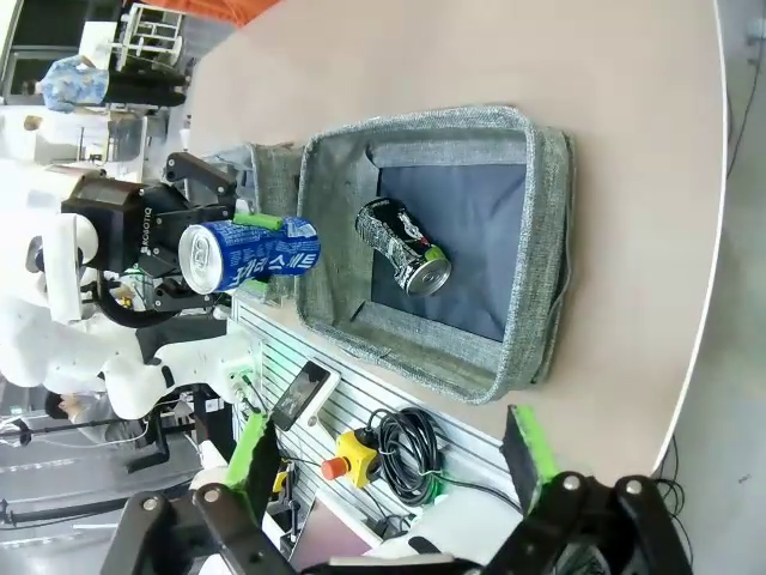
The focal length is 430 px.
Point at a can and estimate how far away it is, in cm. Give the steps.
Pixel: (389, 230)
Edge pixels: (368, 205), (437, 288)
Size in pixels = sqrt((437 - 368)**2 + (288 - 205)**2) = 108 px
Actual size ~ 11.5 cm
Distance = focal length * actual size / size in pixels = 430 * 11.5 / 108 = 45.8 cm
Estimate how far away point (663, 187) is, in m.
0.268
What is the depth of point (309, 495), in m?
0.937
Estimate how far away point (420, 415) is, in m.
0.652
